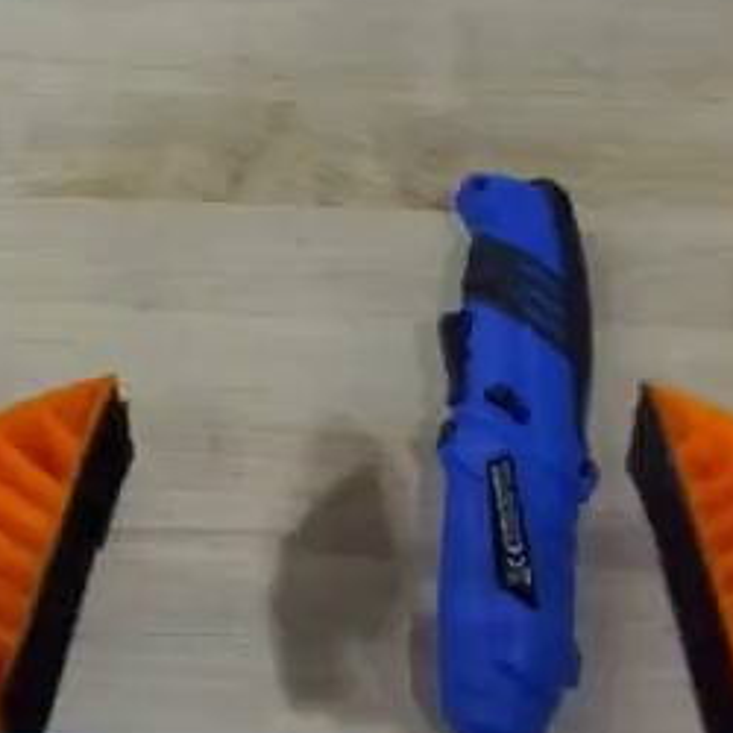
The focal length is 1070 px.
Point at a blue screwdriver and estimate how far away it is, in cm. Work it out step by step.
Location: (514, 332)
Edges: (447, 504), (582, 504)
Size in the image = 582 - 447 = 135 px
Actual size ≈ 4.7 cm
Depth = focal length · actual size / size in the image = 1070 · 4.7 / 135 = 37.3 cm
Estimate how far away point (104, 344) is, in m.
0.427
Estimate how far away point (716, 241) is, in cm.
42.3
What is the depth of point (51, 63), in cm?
45.9
